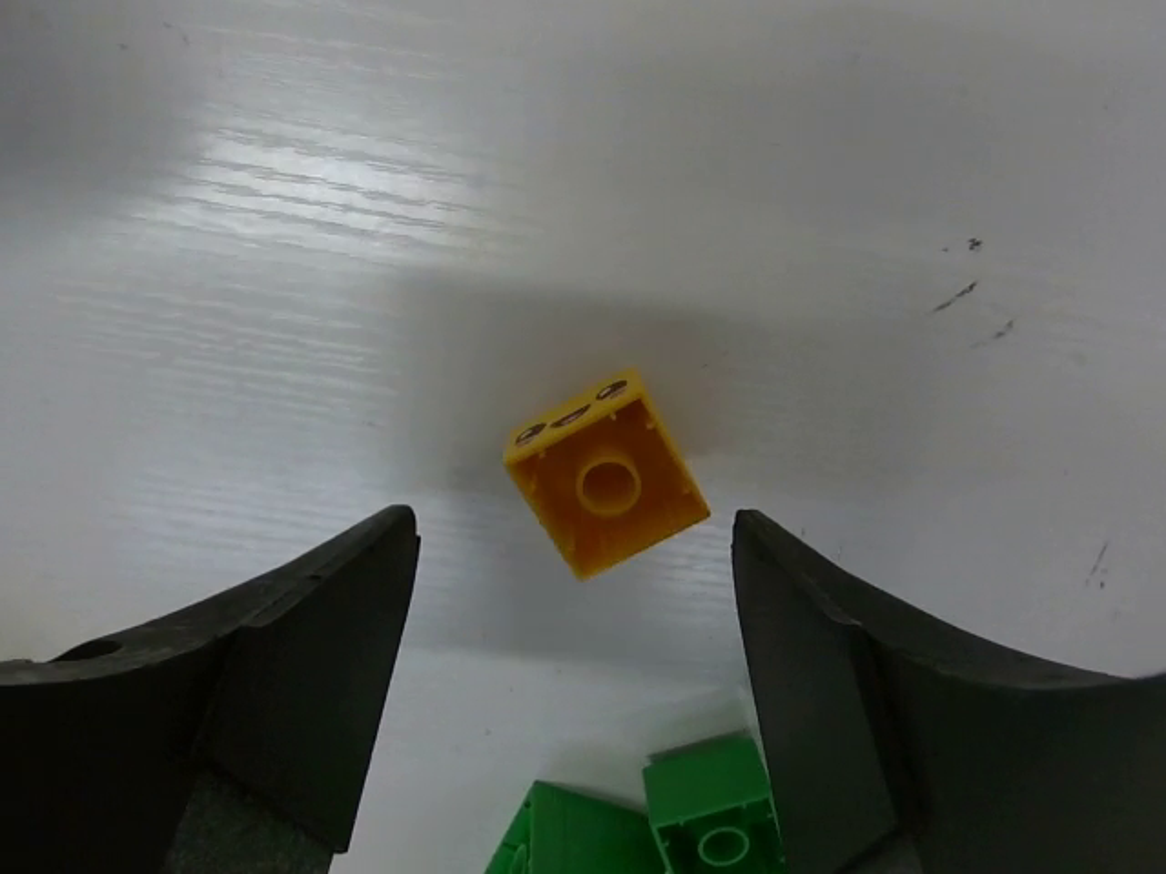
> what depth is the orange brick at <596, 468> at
14.6 cm or so.
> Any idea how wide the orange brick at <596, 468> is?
The orange brick at <596, 468>: about 3.1 cm.
